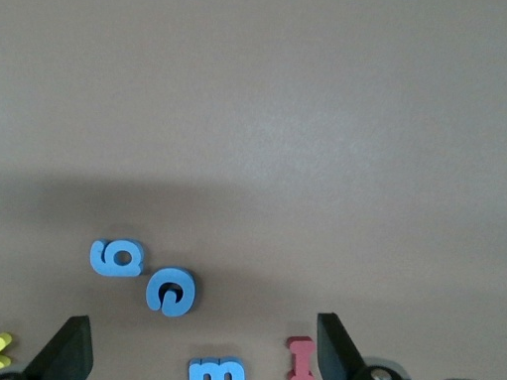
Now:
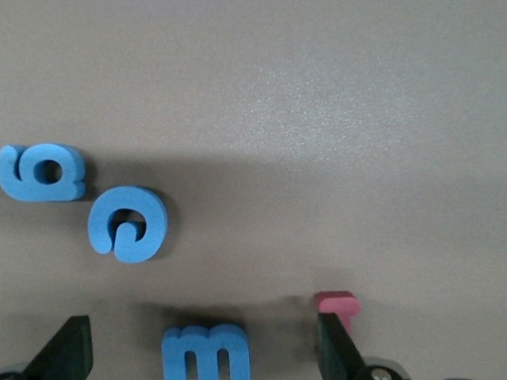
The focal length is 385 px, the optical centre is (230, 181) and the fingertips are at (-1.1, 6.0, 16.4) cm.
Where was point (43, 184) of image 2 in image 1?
[119, 265]
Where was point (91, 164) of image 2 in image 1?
[149, 252]
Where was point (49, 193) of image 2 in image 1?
[122, 271]
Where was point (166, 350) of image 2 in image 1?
[191, 373]
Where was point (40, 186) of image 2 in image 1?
[117, 266]
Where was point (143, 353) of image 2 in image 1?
[176, 375]
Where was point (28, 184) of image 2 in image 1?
[109, 265]
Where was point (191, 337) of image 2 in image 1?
[208, 364]
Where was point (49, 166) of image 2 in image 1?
[123, 254]
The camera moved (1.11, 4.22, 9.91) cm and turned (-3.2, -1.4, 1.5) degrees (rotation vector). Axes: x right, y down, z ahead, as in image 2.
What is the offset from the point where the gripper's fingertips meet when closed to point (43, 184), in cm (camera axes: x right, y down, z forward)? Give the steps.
Same point in image 1: (119, 265)
Lens distortion: small
Corrected for the turn = (119, 265) rotated by (3.2, 1.4, -1.5) degrees = (132, 245)
Parallax in x = 132 - 43 = 89 px
Pixels from centre = 132 - 230 = -98 px
Depth = (focal length * move right - pixels from centre * move ahead) / parallax = (385 * 1.11 - (-98) * 9.91) / 89 = (427.35 - (-971.18)) / 89 = 1398.53 / 89 = 15.7 cm
Right of the camera = (x - centre x) * depth / focal length = (43 - 230) * 15.7 / 385 = -7.6 cm
Down from the camera = (y - centre y) * depth / focal length = (184 - 181) * 15.7 / 385 = 0.1 cm
From the fingertips = (right, down, depth) - fingertips = (-7.6, 0.1, 15.7) - (-1.1, 6.0, 16.4) = (-6.5, -5.9, -0.7) cm
Between the fingers? no
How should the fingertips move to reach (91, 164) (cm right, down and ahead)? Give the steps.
Same point in image 1: (149, 252)
Lens distortion: small
Corrected for the turn = (149, 252) rotated by (3.2, 1.4, -1.5) degrees = (161, 232)
Parallax in x = 161 - 91 = 70 px
Pixels from centre = 161 - 230 = -69 px
Depth = (focal length * move right - pixels from centre * move ahead) / parallax = (385 * 1.11 - (-69) * 9.91) / 70 = (427.35 - (-683.79)) / 70 = 1111.14 / 70 = 15.9 cm
Right of the camera = (x - centre x) * depth / focal length = (91 - 230) * 15.9 / 385 = -5.7 cm
Down from the camera = (y - centre y) * depth / focal length = (164 - 181) * 15.9 / 385 = -0.7 cm
From the fingertips = (right, down, depth) - fingertips = (-5.7, -0.7, 15.9) - (-1.1, 6.0, 16.4) = (-4.6, -6.7, -0.5) cm
Between the fingers? no
